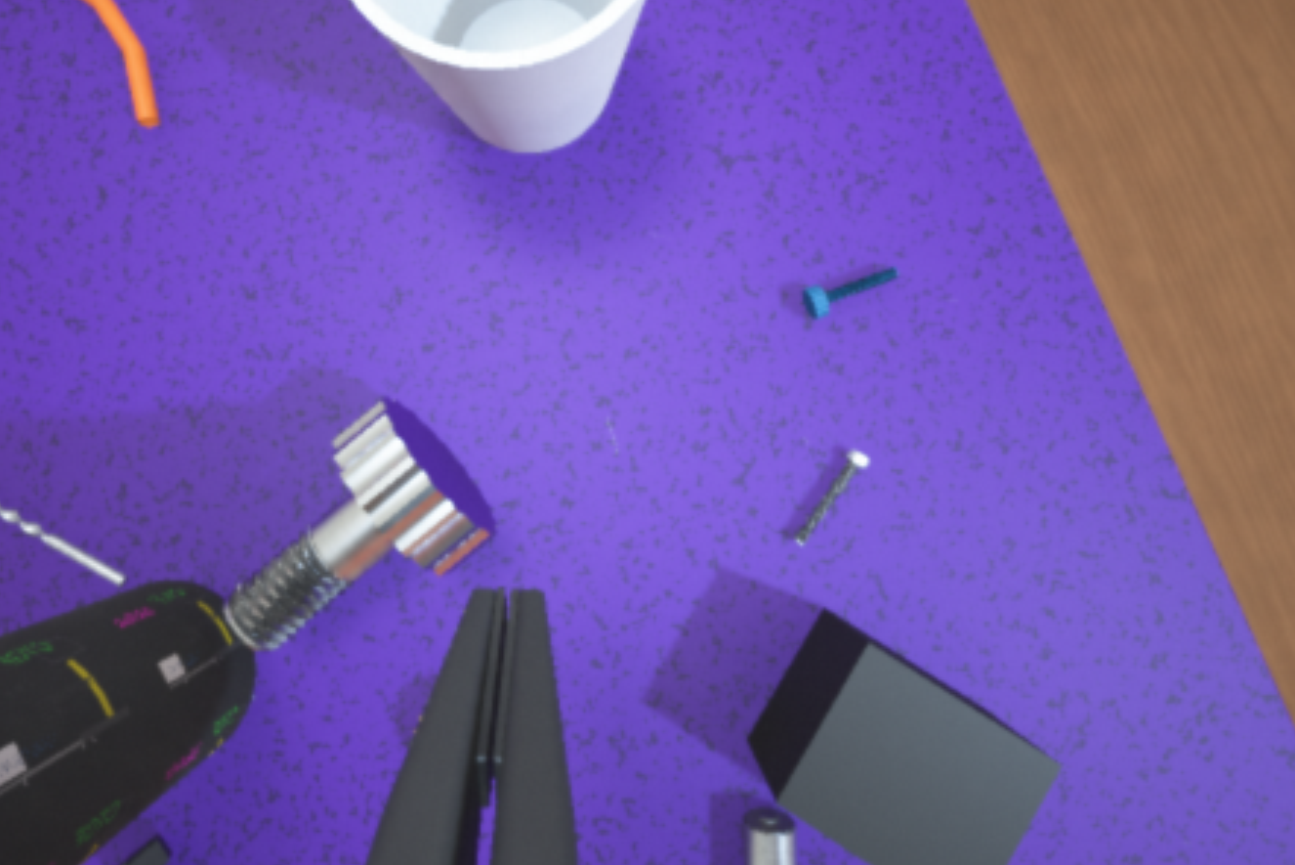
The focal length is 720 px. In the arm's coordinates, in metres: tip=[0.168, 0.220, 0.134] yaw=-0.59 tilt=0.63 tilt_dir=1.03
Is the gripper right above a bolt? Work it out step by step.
Bolt: pixel (350, 535)
Where the gripper would land, going straight down: (546, 532)
Error right in the image ≈ -0.048 m
Error up in the image ≈ 0.003 m
Image right, in the arm's axes = (cos(yaw), sin(yaw)) = (cos(-0.59), sin(-0.59)) = (0.831, -0.556)
Image up, in the arm's axes = (-sin(yaw), cos(yaw)) = (0.556, 0.831)
Move = error right * image right + error up * image up = -0.048 * (0.831, -0.556) + 0.003 * (0.556, 0.831) = (-0.038, 0.029) m
Goal = tip + move = (0.168, 0.220) + (-0.038, 0.029) = (0.130, 0.249) m
Distance to move = sqrt((-0.038)^2 + 0.029^2) = 0.048 m
Lined up (within 0.02 m)? 0.048 >= 0.02, so no
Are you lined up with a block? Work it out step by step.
Block: pixel (900, 766)
Where the gripper would land, going straight down: (546, 532)
Error right in the image ≈ 0.089 m
Error up in the image ≈ -0.048 m
Image right, in the arm's axes = (cos(yaw), sin(yaw)) = (cos(-0.59), sin(-0.59)) = (0.831, -0.556)
Image up, in the arm's axes = (-sin(yaw), cos(yaw)) = (0.556, 0.831)
Move = error right * image right + error up * image up = 0.089 * (0.831, -0.556) + (-0.048) * (0.556, 0.831) = (0.047, -0.089) m
Goal = tip + move = (0.168, 0.220) + (0.047, -0.089) = (0.215, 0.131) m
Distance to move = sqrt(0.047^2 + (-0.089)^2) = 0.101 m
Lined up (within 0.02 m)? 0.101 >= 0.02, so no
